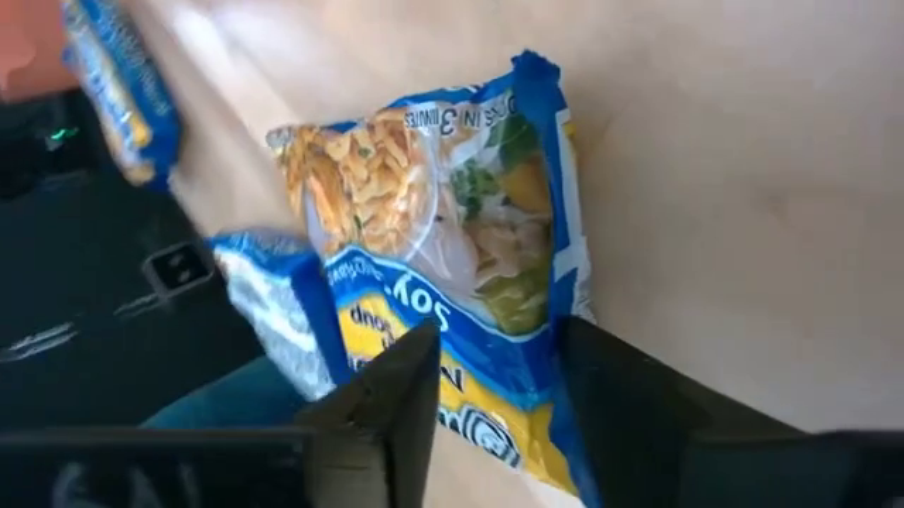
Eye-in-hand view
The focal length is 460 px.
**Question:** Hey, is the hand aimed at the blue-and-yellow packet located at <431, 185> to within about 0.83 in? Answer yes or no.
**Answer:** no

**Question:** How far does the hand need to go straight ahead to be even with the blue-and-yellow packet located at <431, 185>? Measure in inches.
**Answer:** 0.4 in

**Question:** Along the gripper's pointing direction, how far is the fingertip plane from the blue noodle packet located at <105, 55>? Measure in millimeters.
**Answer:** 249 mm

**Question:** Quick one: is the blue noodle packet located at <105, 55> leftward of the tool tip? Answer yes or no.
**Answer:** yes

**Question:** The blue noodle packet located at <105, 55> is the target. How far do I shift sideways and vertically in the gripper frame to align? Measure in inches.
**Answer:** 10.0 in left; 3.0 in up

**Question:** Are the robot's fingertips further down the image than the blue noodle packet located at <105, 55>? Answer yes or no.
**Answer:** yes

